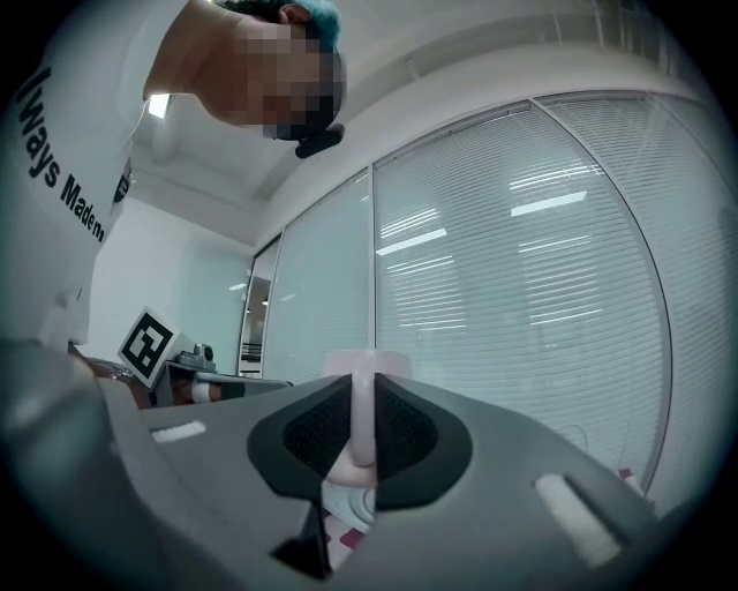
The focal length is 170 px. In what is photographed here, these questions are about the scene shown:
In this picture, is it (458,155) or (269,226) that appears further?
(269,226)

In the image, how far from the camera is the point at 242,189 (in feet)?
7.33

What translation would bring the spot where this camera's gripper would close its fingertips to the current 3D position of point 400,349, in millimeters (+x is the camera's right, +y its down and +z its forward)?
(129, 167, 551)

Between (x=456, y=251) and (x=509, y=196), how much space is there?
0.32 m

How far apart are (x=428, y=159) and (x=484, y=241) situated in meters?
0.62

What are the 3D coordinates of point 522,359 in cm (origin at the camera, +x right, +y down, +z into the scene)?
(46.4, 20.2, 40.7)

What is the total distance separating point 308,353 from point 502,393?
3.143 ft

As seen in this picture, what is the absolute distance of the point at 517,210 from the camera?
499mm

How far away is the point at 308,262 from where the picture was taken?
122.0 cm

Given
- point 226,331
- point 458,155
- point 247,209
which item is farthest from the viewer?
point 247,209

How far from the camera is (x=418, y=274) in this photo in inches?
27.41

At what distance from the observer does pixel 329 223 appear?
1.19 m

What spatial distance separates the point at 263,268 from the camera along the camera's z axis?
2.10 metres

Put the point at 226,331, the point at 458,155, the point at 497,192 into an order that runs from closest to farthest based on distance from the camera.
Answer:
1. the point at 497,192
2. the point at 458,155
3. the point at 226,331

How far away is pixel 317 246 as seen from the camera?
1196mm

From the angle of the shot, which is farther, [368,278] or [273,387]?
[368,278]

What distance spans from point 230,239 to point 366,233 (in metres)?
2.33

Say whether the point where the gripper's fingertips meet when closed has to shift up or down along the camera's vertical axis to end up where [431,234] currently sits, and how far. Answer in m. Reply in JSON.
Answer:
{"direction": "up", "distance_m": 0.301}

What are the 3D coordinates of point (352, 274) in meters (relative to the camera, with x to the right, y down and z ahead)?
(-0.091, -0.099, 0.905)

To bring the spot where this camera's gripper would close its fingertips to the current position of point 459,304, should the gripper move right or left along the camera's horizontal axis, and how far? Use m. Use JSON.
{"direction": "right", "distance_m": 0.323}

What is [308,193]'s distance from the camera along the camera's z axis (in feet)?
5.13

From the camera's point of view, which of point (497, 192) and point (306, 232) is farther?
point (306, 232)

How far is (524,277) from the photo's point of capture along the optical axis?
1.499 feet

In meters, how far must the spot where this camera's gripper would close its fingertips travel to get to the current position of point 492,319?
0.56

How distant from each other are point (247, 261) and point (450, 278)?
2642 millimetres

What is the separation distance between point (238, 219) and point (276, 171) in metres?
0.94

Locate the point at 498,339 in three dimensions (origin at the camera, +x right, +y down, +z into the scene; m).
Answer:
(0.408, 0.148, 0.467)
